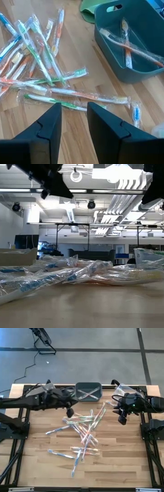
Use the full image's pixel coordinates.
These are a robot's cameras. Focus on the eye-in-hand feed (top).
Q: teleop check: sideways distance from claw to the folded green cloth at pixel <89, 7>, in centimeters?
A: Lining my fingers up with the folded green cloth at pixel <89, 7> takes a sideways move of 6.9 cm right.
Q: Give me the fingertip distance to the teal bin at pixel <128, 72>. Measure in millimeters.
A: Measured at the fingertips, my distance to the teal bin at pixel <128, 72> is 230 mm.
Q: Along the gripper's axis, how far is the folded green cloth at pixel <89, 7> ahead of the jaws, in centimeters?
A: The forward offset of the folded green cloth at pixel <89, 7> from the gripper's fingertips along the tool axis is 39.3 cm.
